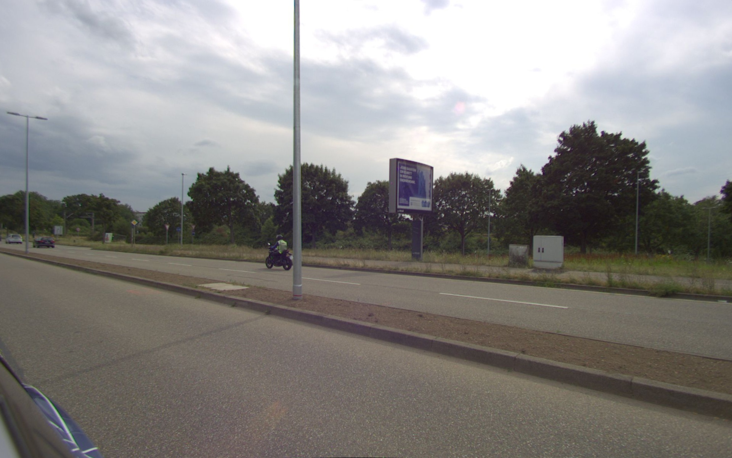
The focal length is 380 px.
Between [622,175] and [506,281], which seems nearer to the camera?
[506,281]

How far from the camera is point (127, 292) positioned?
32.7 ft

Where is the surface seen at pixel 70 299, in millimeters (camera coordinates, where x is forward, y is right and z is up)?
(9073, -6904, -1667)

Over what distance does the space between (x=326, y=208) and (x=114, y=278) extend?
124ft

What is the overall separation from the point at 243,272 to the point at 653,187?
4226cm

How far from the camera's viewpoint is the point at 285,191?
166 ft

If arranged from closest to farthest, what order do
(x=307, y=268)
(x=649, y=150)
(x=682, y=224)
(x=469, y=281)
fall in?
1. (x=469, y=281)
2. (x=307, y=268)
3. (x=649, y=150)
4. (x=682, y=224)

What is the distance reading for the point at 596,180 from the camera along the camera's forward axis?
36818 millimetres

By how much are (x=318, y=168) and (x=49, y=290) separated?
46.1 metres

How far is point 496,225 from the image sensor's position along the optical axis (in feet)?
186

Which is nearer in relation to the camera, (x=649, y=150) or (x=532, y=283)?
(x=532, y=283)

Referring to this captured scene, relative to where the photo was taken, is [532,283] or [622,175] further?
[622,175]

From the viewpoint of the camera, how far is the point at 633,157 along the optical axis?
38811 mm

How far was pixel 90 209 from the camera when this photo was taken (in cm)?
5864

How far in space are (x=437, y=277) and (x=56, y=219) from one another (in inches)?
3464

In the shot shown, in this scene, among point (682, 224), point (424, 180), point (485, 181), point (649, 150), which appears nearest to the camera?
point (424, 180)

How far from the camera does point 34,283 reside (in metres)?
12.6

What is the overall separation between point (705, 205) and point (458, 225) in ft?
167

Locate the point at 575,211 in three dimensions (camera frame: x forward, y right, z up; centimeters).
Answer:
(3749, 2119, 153)

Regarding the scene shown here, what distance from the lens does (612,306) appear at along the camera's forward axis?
8.22 meters

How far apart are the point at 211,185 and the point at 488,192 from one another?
39633mm

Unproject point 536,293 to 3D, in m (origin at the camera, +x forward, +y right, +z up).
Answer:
(10.43, 4.85, -1.75)

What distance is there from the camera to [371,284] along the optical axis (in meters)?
12.3
